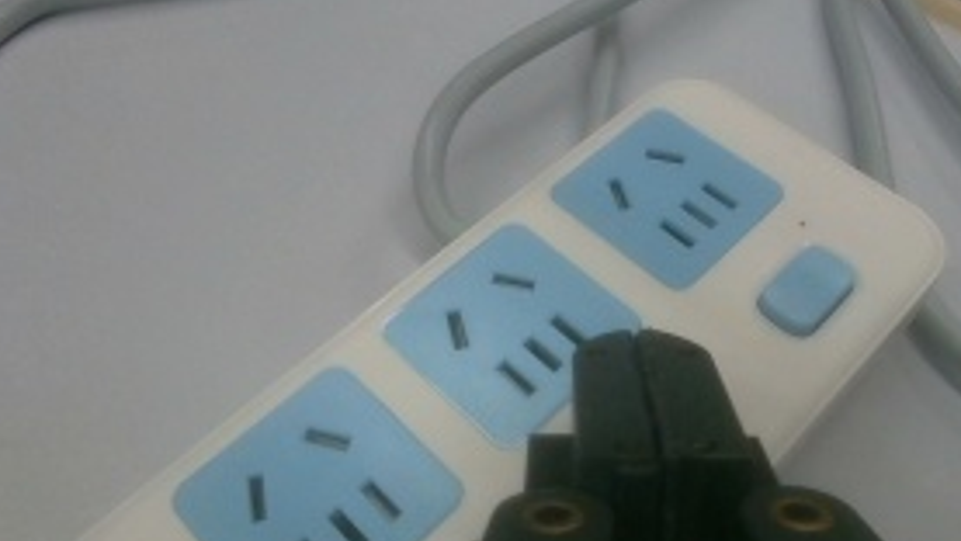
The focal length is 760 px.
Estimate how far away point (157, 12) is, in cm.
22.0
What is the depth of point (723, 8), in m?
0.219
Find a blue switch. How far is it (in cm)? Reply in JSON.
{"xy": [806, 293], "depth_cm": 13.4}
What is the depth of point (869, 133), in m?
0.190
